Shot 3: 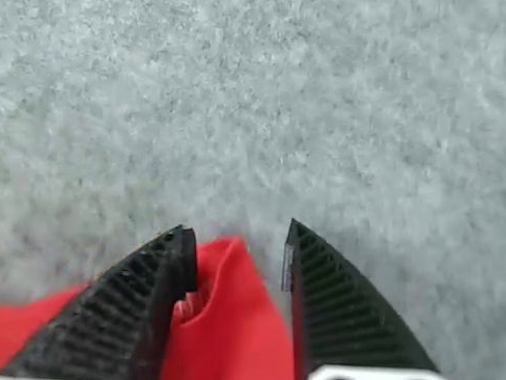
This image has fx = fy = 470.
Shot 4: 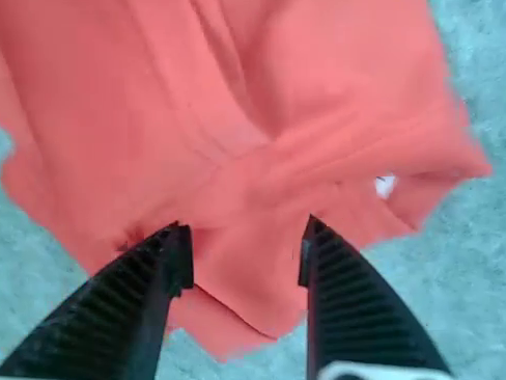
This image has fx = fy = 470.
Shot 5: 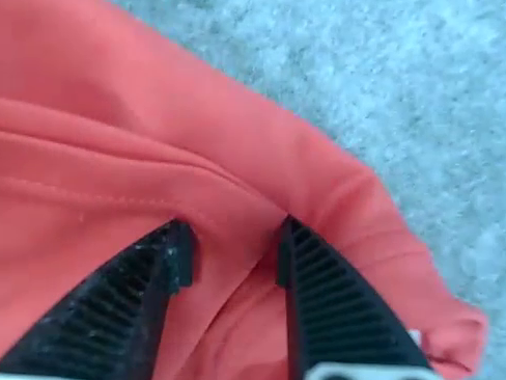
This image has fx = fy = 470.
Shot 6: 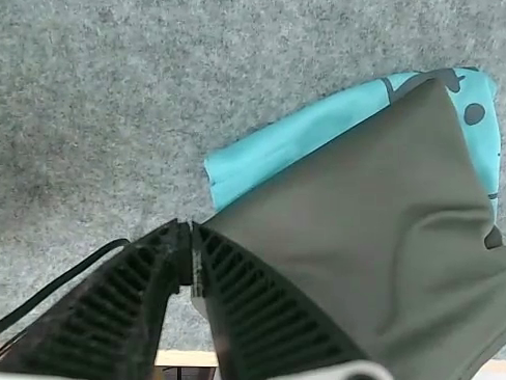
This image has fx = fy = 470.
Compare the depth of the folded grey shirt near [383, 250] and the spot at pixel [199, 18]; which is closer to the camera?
The spot at pixel [199, 18].
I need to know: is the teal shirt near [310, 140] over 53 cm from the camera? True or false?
False.
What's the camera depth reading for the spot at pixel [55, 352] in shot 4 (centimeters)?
Around 8.3 cm.
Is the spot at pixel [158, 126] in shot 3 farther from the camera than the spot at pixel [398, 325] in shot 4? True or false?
True.
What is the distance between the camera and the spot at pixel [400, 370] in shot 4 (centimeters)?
Around 8.2 cm.
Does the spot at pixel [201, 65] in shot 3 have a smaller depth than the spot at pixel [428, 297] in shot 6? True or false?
True.
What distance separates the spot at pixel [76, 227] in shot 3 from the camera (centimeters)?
Around 16.9 cm.
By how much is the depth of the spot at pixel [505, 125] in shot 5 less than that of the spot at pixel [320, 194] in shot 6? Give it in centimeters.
10.1 cm.
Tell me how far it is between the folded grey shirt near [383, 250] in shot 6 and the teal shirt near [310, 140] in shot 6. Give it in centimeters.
Around 7.2 cm.
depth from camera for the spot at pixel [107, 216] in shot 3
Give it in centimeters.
Around 17.0 cm.
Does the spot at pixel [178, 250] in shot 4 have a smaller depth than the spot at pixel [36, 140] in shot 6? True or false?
True.
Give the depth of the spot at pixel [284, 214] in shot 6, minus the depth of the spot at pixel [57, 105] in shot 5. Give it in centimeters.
11.2 cm.
